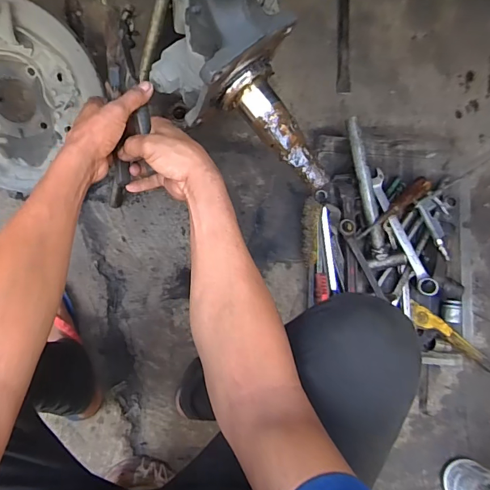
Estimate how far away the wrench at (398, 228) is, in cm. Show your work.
Opposite edges: (420, 176), (427, 295)
Physical size parallel to the image plane ≈ 24.8 cm
Apparent size = sqrt((427 - 420)^2 + (295 - 176)^2) = 119 px
Focal length ≈ 410 px
Depth = focal length * physical size / apparent size = 410 * 24.8 / 119 = 85.4 cm
